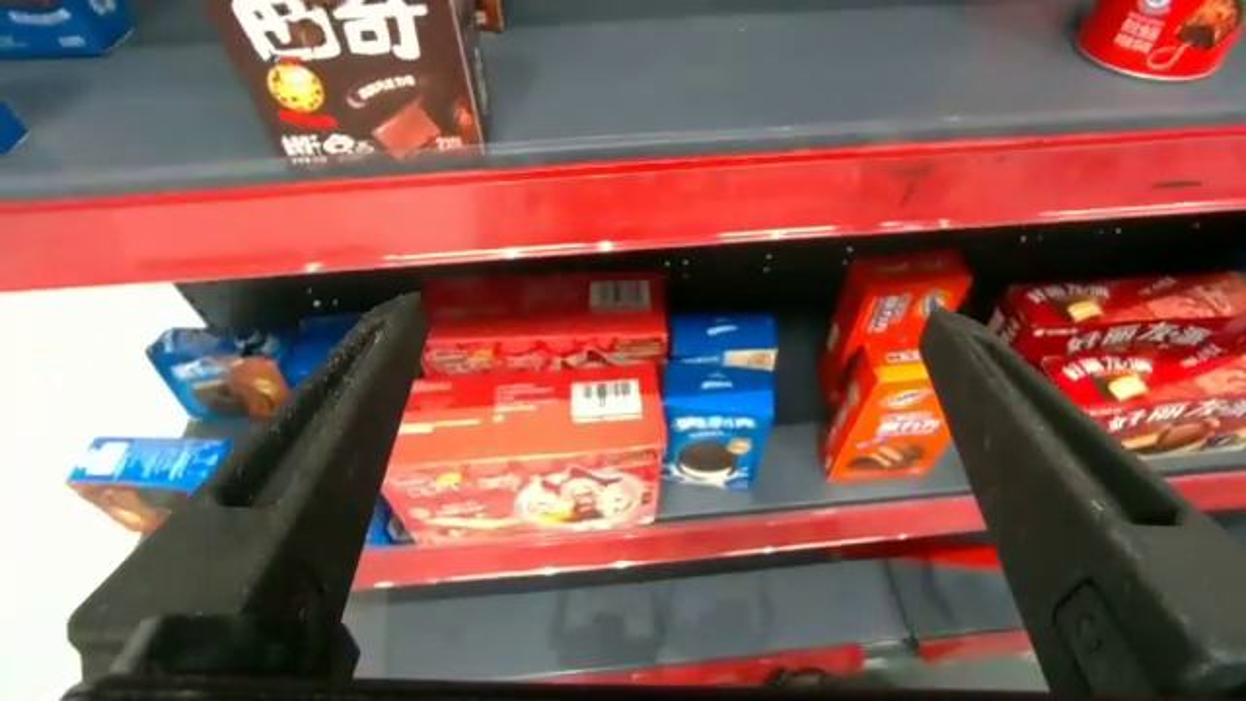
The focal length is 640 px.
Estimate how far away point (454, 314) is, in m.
0.574
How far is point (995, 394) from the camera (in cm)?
10.3
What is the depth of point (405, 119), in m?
0.268
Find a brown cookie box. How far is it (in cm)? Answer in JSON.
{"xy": [349, 71], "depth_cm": 25.2}
